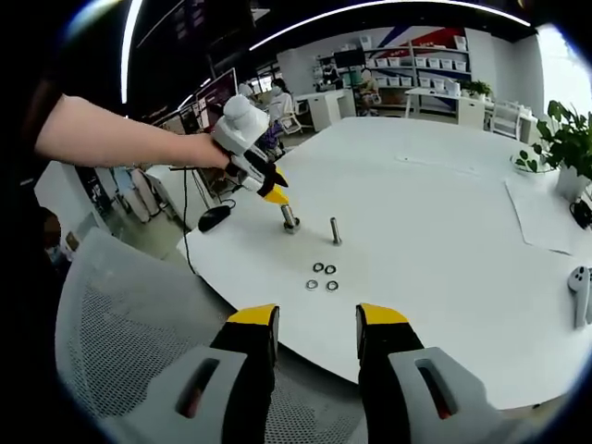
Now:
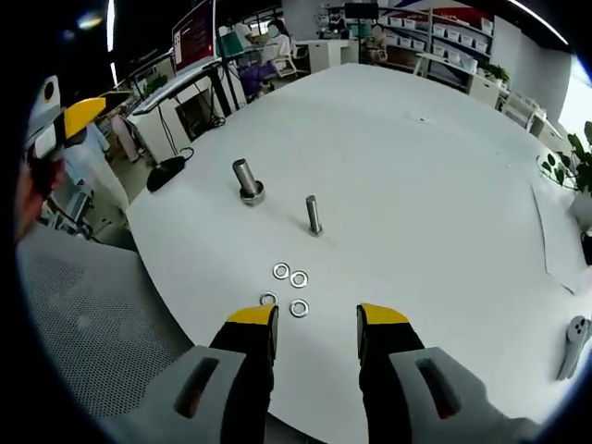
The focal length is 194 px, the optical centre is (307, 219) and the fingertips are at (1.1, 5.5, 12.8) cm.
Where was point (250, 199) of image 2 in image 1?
[291, 229]
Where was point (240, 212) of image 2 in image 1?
[282, 239]
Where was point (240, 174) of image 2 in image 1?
[285, 212]
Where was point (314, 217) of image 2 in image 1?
[336, 233]
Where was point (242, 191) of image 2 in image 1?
[286, 224]
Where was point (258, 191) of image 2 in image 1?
[296, 224]
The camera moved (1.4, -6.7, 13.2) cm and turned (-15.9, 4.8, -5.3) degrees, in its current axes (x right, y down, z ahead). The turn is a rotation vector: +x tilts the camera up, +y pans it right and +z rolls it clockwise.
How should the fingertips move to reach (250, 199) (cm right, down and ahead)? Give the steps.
Match in image 1: (291, 229)
Lens distortion: small
Without the rotation = (291, 229) rotated by (15.9, -4.8, 5.3) degrees = (275, 172)
Parallax in y = 172 − 199 = -27 px
Pixels from centre = 172 − 219 = -47 px
Depth = (focal length × move down − pixels from centre × move ahead) ÷ parallax = (194 × (-6.7) − (-47) × 13.2) ÷ (-27) = (-1299.8 − (-620.4)) ÷ (-27) = -679.4 ÷ (-27) = 25.2 cm
Right of the camera ≈ -7.7 cm
Down from the camera ≈ -2.8 cm
Offset = (right, down, depth) − fingertips = (-7.7, -2.8, 25.2) − (1.1, 5.5, 12.8) = (-8.8, -8.3, 12.4) cm
Between the fingers? no
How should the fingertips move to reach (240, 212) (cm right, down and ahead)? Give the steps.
Match in image 1: (282, 239)
Lens distortion: small
Without the rotation = (282, 239) rotated by (15.9, -4.8, 5.3) degrees = (266, 181)
Parallax in y = 181 − 212 = -31 px
Pixels from centre = 181 − 219 = -38 px
Depth = (focal length × move down − pixels from centre × move ahead) ÷ parallax = (194 × (-6.7) − (-38) × 13.2) ÷ (-31) = (-1299.8 − (-501.6)) ÷ (-31) = -798.2 ÷ (-31) = 25.7 cm
Right of the camera ≈ -9.2 cm
Down from the camera ≈ -1.0 cm
Offset = (right, down, depth) − fingertips = (-9.2, -1.0, 25.7) − (1.1, 5.5, 12.8) = (-10.3, -6.5, 12.9) cm
Between the fingers? no
